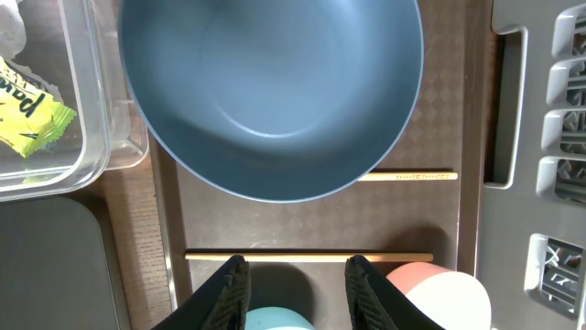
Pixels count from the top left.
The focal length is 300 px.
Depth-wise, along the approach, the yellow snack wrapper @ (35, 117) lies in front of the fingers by 0.094 metres.
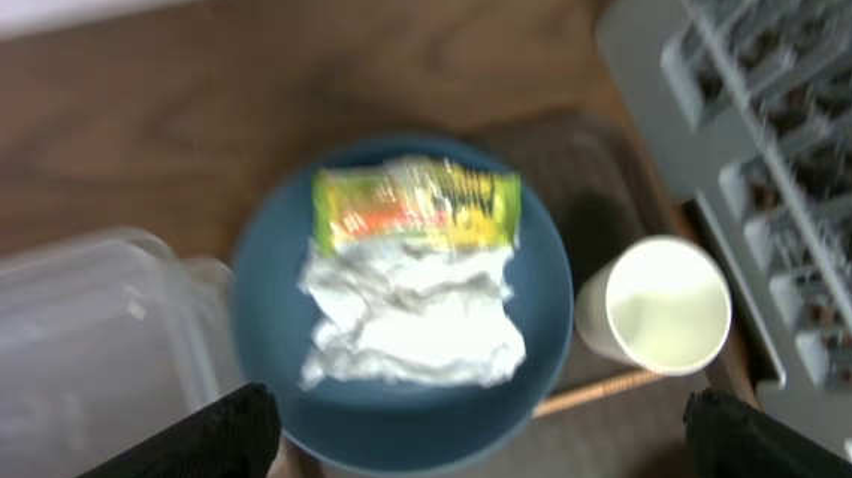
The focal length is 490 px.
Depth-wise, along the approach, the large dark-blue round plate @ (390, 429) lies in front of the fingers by 0.149 metres.
